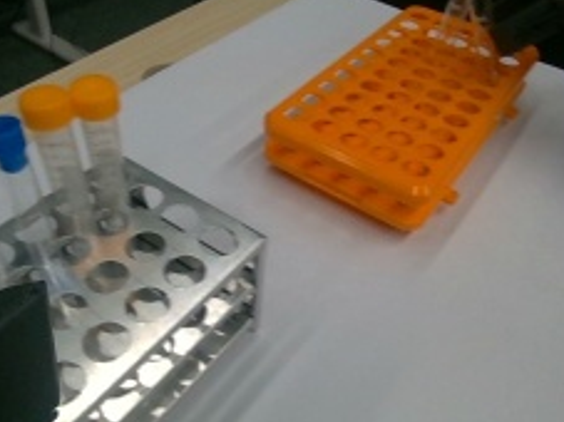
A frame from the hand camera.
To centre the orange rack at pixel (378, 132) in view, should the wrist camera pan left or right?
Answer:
right
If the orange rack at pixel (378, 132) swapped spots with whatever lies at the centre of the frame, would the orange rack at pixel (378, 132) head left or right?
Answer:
left
